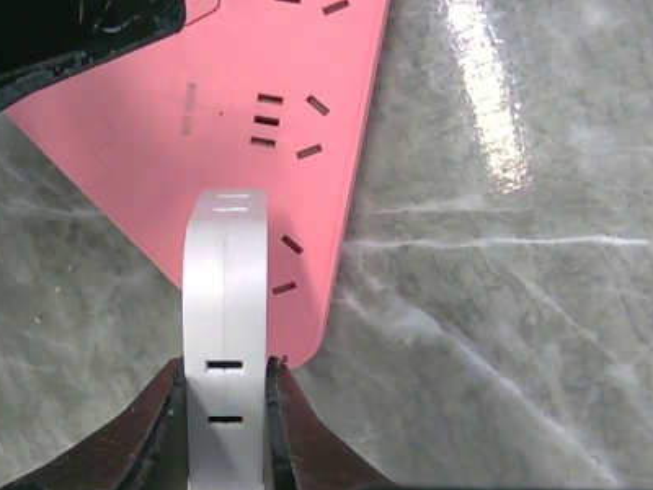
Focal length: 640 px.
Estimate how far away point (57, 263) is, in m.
0.26
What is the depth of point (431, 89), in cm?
20.9
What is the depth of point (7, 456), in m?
0.28
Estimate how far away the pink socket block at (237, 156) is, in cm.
18.9
